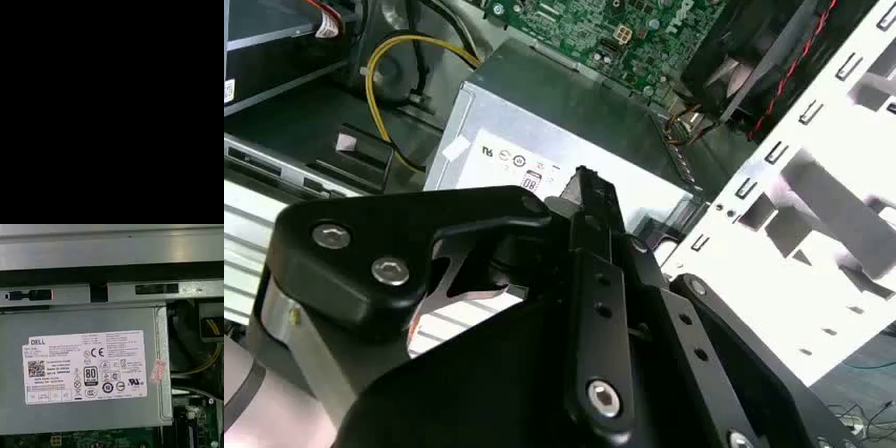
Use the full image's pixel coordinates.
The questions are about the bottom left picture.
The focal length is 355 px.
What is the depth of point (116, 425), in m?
0.225
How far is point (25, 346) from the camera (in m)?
0.224
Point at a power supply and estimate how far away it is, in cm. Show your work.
Pixel: (72, 368)
Endpoints: (60, 309), (67, 430)
Apparent size = sqrt((67 - 60)**2 + (430 - 309)**2) = 121 px
Real size ~ 7.7 cm
Distance = focal length * real size / apparent size = 355 * 7.7 / 121 = 22.6 cm
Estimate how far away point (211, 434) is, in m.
0.365
